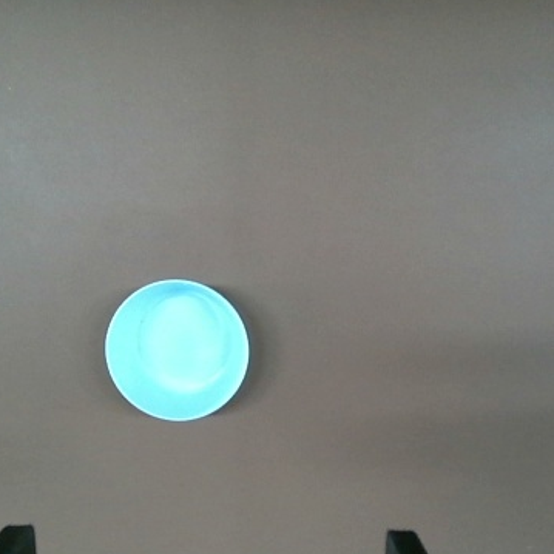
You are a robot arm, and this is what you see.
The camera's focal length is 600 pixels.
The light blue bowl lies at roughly 53.5 cm from the camera.
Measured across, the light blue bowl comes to 12.0 cm.
